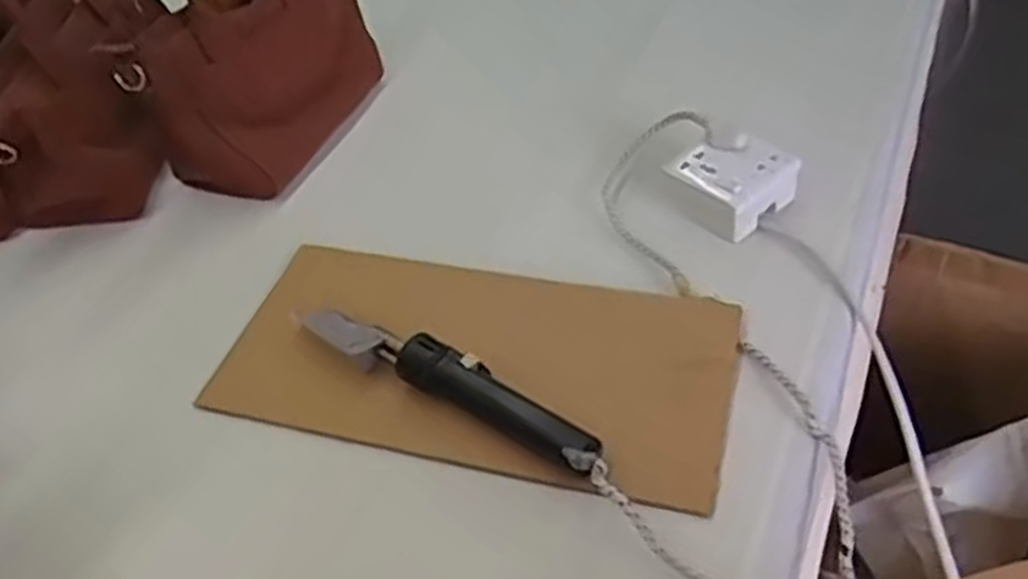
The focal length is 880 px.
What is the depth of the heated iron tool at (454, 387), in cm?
64.8
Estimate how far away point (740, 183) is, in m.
0.757
